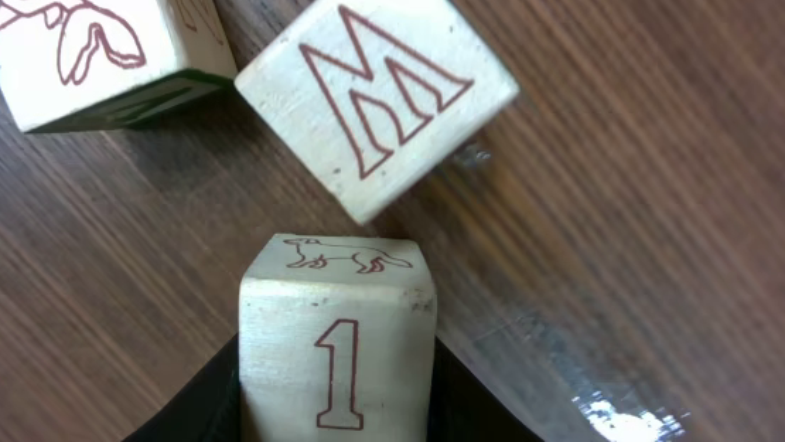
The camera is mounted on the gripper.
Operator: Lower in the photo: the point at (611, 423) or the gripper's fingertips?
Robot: the point at (611, 423)
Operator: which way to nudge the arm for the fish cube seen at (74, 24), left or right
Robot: left
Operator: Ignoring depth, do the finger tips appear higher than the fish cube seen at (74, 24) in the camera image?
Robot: no
